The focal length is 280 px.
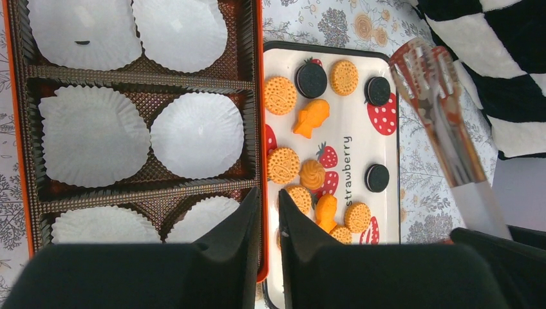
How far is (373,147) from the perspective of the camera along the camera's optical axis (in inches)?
17.58

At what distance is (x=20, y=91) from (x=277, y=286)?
33.8 centimetres

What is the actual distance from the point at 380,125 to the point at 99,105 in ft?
1.278

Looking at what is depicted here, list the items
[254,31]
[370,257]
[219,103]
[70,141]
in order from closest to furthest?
[370,257]
[70,141]
[254,31]
[219,103]

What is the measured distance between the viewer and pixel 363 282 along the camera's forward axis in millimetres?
31

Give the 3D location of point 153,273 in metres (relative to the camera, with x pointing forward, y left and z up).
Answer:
(0.031, 0.014, -0.013)

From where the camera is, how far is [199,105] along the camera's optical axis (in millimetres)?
297

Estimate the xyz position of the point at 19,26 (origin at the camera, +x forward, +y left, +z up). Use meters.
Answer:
(0.203, 0.188, 0.097)

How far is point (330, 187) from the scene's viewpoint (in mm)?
407

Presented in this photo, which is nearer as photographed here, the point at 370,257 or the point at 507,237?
the point at 370,257

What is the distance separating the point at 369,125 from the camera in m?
0.439

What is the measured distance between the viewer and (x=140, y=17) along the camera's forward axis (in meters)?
0.272

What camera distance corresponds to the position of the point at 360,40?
1.383ft

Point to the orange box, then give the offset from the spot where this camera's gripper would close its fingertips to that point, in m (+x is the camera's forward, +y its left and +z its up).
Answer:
[259,96], offset (0.139, 0.014, 0.082)

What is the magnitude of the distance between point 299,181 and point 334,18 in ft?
0.780

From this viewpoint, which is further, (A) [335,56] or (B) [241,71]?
(A) [335,56]

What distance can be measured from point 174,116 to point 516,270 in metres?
0.318
